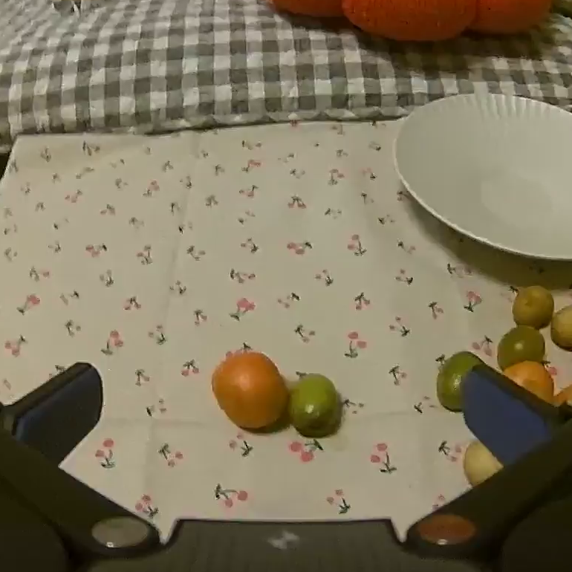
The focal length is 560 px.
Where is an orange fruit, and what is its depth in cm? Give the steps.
Pixel: (250, 391)
Edges: (228, 356), (273, 424)
Size in pixels = √((273 − 228)² + (424 − 356)²) = 82 px
Actual size ≈ 4.3 cm
Distance = focal length × actual size ÷ size in pixels = 560 × 4.3 ÷ 82 = 29.4 cm
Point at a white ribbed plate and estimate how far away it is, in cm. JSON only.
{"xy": [522, 177], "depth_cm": 44.1}
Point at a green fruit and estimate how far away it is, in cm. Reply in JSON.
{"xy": [522, 344], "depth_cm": 30.1}
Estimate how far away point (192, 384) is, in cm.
31.7
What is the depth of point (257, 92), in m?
0.501
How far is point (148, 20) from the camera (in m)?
0.550
